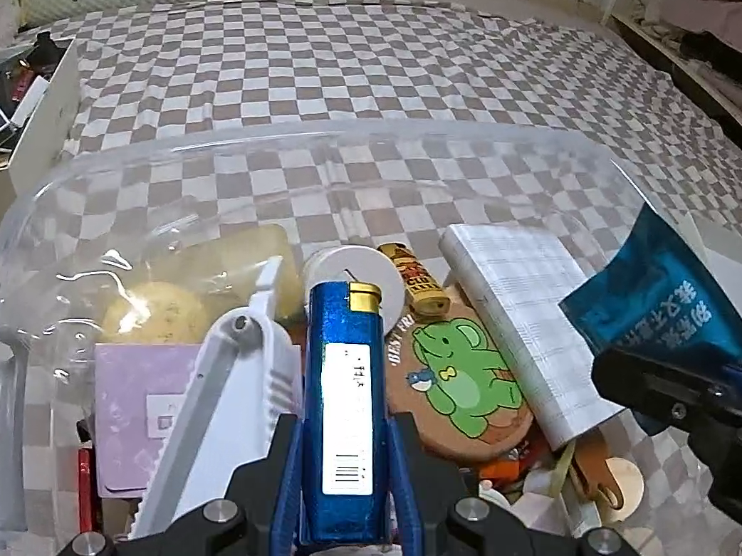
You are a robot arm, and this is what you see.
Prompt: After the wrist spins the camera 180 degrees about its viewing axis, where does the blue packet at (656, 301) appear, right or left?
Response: Left

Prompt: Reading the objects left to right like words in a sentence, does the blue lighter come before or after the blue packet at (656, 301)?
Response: Before

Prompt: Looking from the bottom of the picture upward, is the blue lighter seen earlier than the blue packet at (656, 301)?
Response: Yes

